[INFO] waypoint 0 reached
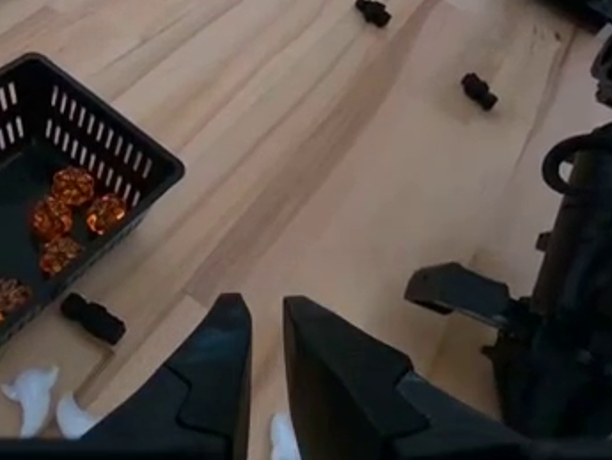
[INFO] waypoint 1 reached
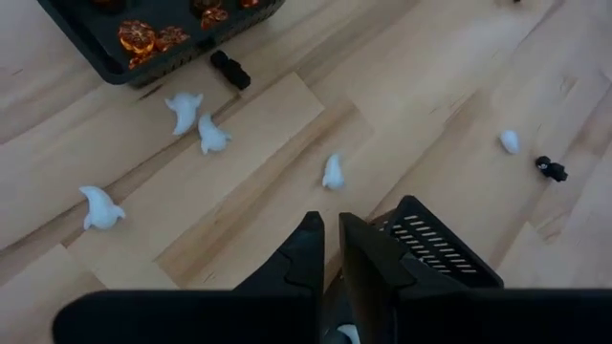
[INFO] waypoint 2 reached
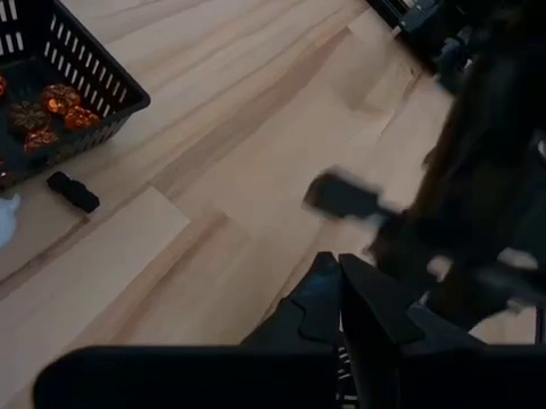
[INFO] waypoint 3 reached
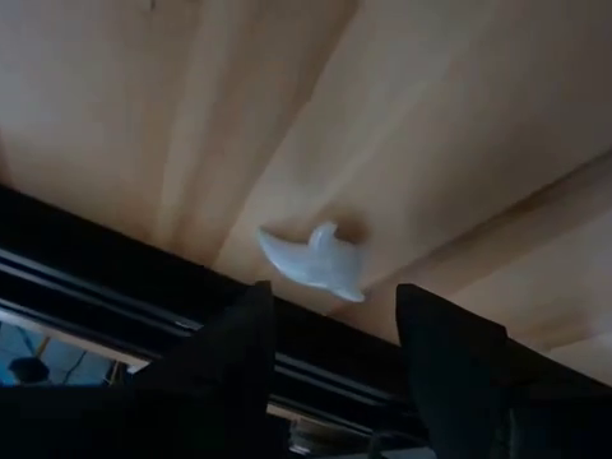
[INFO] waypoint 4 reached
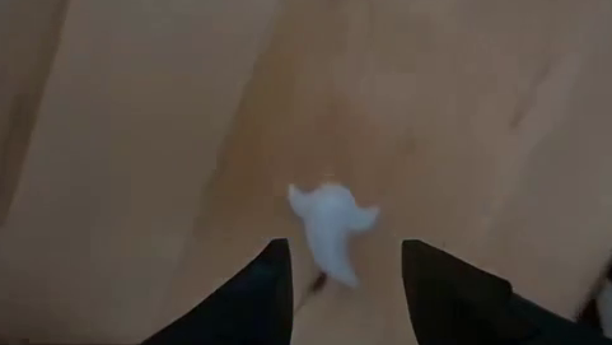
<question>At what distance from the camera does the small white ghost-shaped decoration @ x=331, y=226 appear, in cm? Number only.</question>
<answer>12.9</answer>
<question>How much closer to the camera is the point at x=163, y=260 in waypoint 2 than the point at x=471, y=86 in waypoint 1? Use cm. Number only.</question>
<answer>5.1</answer>
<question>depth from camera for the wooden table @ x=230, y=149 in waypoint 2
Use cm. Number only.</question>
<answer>35.6</answer>
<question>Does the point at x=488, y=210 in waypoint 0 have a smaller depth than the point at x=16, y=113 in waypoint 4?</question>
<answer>No.</answer>
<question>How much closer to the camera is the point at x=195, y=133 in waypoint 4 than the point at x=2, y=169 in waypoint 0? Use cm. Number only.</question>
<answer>19.4</answer>
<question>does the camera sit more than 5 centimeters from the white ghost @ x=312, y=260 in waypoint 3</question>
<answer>Yes.</answer>
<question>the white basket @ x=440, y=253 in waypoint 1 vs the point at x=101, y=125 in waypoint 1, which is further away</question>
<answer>white basket @ x=440, y=253 in waypoint 1</answer>
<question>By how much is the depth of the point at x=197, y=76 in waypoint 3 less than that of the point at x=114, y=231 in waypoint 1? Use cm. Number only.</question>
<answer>11.6</answer>
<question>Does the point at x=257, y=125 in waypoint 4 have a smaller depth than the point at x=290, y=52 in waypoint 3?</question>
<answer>No.</answer>
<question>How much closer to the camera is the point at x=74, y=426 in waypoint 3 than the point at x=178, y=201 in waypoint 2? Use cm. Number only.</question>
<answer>27.4</answer>
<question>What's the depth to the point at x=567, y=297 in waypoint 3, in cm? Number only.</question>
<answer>11.4</answer>
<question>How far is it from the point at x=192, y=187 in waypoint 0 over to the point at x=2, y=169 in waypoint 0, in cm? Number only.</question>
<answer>11.2</answer>
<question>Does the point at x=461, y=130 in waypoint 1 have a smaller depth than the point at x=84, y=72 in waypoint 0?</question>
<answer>Yes.</answer>
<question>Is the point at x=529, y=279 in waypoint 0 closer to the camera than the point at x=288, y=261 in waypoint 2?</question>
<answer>No.</answer>
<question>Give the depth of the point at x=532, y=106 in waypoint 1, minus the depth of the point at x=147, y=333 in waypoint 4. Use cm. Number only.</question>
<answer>23.4</answer>
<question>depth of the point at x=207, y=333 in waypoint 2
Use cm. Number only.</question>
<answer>27.4</answer>
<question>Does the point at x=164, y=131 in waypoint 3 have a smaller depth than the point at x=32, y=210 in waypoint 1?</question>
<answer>Yes.</answer>
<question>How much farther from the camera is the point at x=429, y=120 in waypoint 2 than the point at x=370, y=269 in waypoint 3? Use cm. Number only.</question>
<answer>43.7</answer>
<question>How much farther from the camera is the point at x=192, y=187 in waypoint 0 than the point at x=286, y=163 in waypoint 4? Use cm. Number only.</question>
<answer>23.2</answer>
